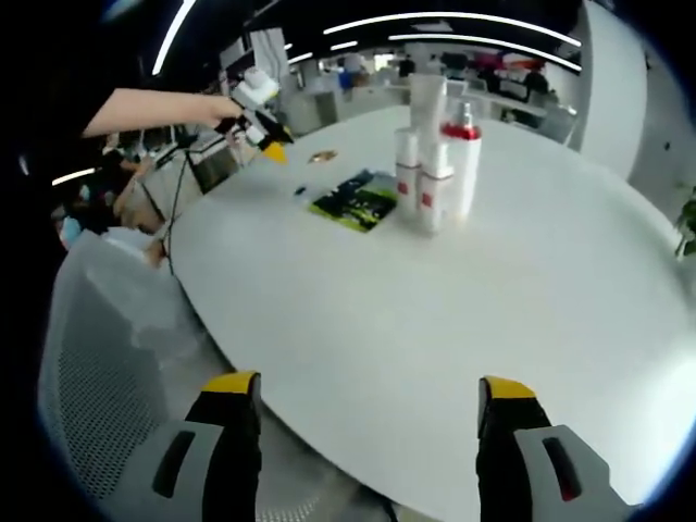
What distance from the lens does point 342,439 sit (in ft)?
0.457

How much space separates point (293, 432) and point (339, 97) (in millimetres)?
3240

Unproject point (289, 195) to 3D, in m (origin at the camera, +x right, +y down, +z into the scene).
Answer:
(-0.130, -0.138, 0.386)

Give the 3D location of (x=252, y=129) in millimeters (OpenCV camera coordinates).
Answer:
(-189, -245, 310)

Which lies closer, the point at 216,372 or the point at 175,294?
the point at 216,372

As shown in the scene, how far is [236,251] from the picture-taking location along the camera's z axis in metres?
0.300

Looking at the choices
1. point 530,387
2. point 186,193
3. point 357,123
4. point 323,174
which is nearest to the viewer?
point 530,387

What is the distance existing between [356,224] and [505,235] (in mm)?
200

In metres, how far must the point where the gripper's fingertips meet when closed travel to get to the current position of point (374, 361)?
0.056

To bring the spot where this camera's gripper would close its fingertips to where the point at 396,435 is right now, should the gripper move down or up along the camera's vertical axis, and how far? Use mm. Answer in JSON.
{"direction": "down", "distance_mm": 66}

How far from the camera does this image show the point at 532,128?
148.2 cm

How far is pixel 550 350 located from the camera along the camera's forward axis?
15.4 cm

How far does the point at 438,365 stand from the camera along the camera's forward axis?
17.0 cm

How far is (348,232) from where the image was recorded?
0.292 m

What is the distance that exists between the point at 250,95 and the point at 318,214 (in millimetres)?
255

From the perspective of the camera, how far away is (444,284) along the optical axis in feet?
0.729

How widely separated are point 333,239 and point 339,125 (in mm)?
654

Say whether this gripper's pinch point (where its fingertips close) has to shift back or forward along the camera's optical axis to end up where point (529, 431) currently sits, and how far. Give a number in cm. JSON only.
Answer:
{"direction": "back", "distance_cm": 7.6}

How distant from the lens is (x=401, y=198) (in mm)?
266

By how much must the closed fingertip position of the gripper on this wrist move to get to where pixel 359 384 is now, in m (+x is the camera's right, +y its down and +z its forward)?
(-0.013, 0.035, 0.041)

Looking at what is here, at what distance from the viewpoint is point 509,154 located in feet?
1.446

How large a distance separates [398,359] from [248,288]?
0.613 ft

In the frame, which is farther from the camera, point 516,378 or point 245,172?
point 245,172

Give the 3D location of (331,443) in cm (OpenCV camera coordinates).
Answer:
(-2.3, 13.0, 13.8)

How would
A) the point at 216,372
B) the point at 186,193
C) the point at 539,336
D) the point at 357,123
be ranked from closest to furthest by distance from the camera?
the point at 539,336 < the point at 216,372 < the point at 357,123 < the point at 186,193

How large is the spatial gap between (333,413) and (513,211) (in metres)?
0.352
